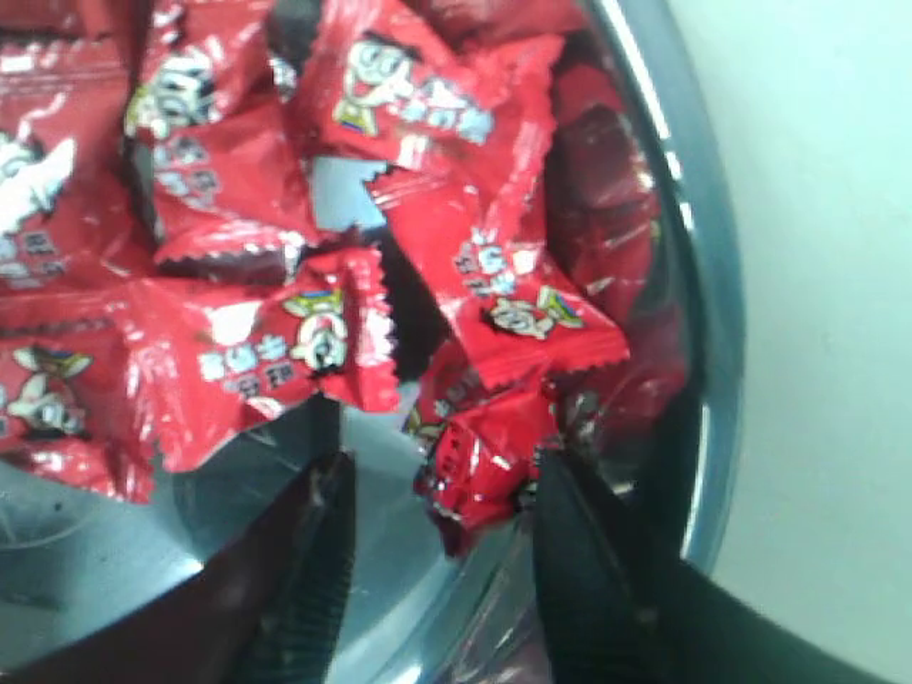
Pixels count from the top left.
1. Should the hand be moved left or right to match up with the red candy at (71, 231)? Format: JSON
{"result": "left"}
